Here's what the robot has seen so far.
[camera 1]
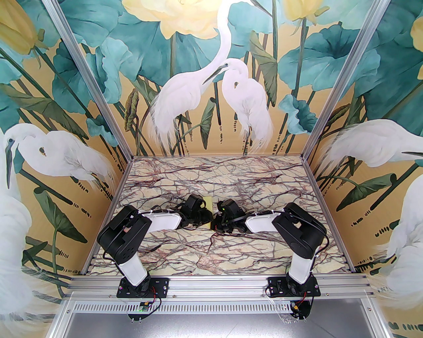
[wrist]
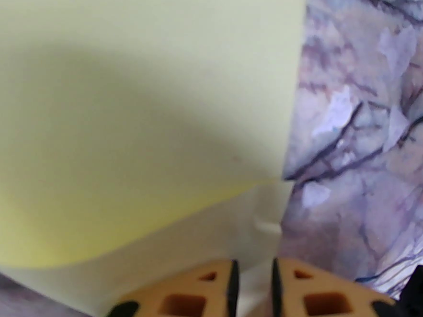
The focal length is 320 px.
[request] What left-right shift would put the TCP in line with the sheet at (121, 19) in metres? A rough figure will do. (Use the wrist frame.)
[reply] left 0.02 m
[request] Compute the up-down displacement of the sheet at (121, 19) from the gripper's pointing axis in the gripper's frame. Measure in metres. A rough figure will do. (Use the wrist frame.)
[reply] up 0.07 m
